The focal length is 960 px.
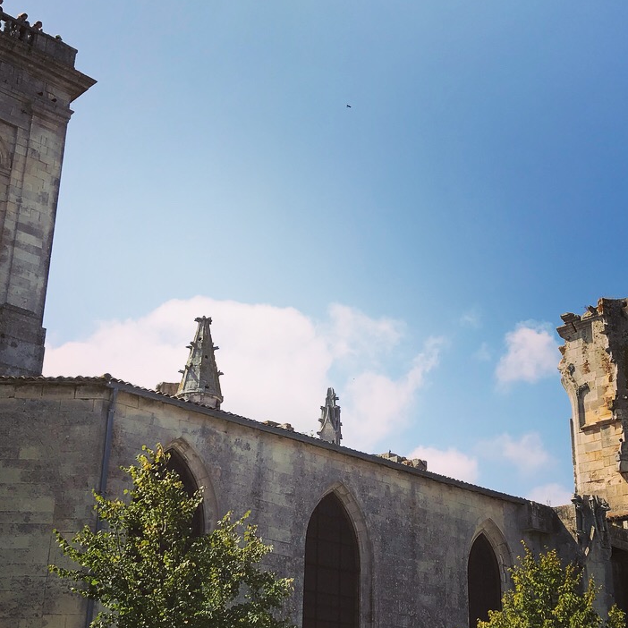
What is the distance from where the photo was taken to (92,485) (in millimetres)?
14855

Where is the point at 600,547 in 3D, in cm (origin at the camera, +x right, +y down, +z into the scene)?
(654, 532, 2170)

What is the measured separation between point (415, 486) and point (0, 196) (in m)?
12.2

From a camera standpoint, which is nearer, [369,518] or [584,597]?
[584,597]

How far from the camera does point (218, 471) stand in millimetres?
16665

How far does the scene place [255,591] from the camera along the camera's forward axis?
11.8 m

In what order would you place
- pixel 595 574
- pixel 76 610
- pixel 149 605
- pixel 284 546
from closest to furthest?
pixel 149 605 < pixel 76 610 < pixel 284 546 < pixel 595 574

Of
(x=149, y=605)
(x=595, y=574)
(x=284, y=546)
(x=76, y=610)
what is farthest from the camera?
(x=595, y=574)

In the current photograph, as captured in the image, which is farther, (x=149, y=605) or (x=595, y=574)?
(x=595, y=574)

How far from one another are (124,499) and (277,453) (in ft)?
11.6

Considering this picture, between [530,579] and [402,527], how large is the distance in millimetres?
4496

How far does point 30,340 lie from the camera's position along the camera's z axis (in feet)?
74.1

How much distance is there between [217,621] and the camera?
35.7 feet

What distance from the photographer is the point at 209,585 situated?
36.3ft

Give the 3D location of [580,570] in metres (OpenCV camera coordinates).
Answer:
(5.75, 5.53, 20.49)

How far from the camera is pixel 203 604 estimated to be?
1084 cm

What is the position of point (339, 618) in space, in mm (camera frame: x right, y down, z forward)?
(486, 5792, 17983)

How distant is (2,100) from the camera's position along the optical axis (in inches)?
955

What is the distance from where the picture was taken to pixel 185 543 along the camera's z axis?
1179 centimetres

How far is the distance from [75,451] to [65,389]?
1.08 m

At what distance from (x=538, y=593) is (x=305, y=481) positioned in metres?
4.87

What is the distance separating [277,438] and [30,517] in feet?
16.3

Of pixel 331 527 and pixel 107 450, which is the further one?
pixel 331 527
